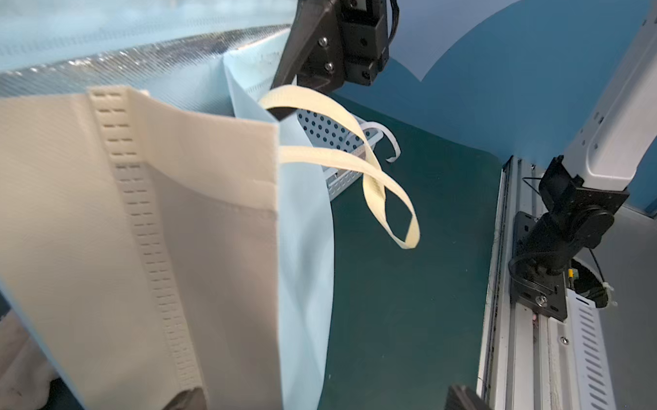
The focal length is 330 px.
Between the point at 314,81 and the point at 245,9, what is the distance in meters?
0.08

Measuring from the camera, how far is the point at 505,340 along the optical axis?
38.5cm

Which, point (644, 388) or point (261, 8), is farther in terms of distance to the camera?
point (644, 388)

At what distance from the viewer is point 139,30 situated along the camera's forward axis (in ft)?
0.37

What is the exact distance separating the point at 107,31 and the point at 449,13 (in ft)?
2.25

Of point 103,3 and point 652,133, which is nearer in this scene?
point 103,3

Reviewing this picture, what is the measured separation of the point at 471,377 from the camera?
34.3cm

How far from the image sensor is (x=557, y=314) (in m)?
0.42

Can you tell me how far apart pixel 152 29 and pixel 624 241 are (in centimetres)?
76.8

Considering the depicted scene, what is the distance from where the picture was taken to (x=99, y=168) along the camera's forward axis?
0.09m

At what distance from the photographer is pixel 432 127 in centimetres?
75.6

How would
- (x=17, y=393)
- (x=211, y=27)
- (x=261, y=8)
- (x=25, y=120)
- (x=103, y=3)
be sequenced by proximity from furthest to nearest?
(x=17, y=393)
(x=261, y=8)
(x=211, y=27)
(x=103, y=3)
(x=25, y=120)

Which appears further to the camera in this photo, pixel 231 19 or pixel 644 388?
pixel 644 388

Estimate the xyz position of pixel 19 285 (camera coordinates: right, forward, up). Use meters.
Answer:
(-0.090, 0.095, -0.022)

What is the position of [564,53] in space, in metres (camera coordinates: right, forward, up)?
(0.434, 0.599, 0.261)

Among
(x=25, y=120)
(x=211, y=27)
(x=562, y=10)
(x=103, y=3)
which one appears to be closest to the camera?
(x=25, y=120)

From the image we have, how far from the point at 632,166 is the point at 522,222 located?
0.19 m

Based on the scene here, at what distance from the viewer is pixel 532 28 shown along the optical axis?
60.0 centimetres

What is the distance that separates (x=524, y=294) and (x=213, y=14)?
46.0cm

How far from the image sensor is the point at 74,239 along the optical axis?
0.318 ft

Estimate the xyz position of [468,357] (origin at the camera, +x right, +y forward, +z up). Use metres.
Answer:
(0.154, 0.358, -0.157)

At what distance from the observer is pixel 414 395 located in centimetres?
31.5

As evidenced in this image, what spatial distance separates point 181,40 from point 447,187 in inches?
20.19
